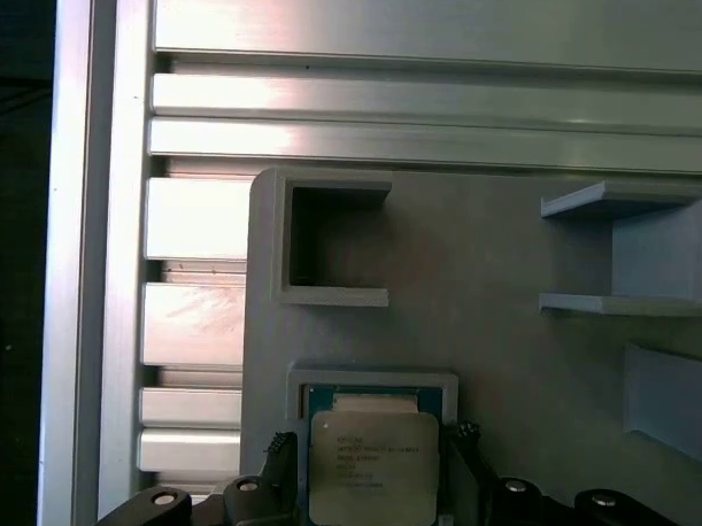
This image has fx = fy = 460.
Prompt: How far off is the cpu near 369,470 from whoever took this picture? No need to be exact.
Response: It's roughly 15 centimetres from the lens.

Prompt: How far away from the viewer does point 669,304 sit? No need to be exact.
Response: It's about 13 centimetres away.

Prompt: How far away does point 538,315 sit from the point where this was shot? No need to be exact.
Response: Around 17 centimetres.

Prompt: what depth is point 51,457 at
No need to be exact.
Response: Estimated at 17 centimetres.

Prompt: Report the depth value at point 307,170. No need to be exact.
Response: It's about 13 centimetres away.

